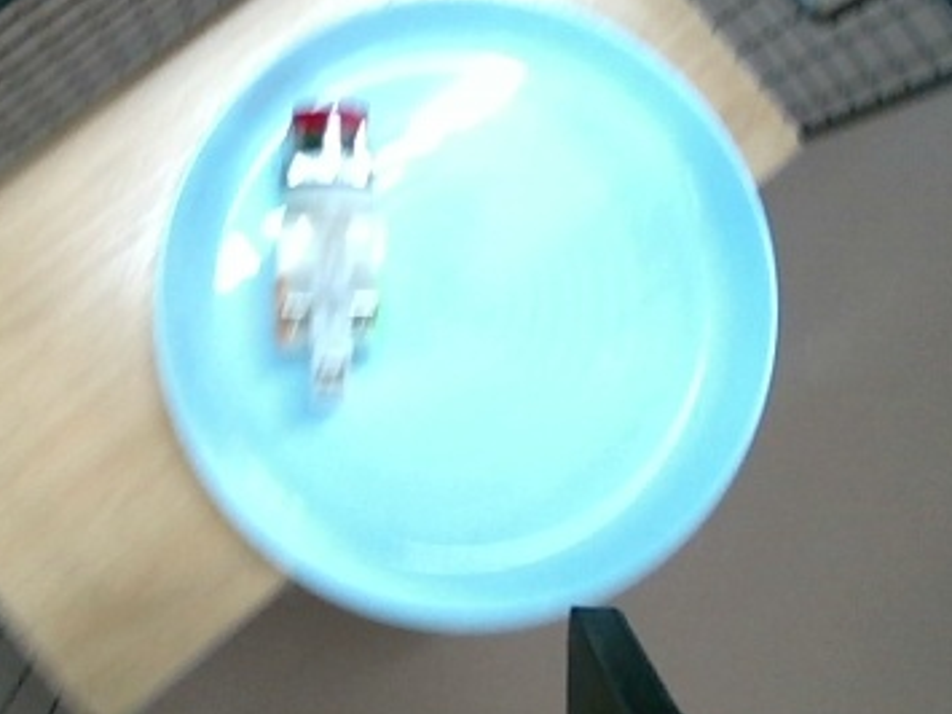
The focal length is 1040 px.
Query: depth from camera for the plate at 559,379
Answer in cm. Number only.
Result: 31.6
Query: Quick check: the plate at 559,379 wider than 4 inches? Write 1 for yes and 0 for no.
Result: 1
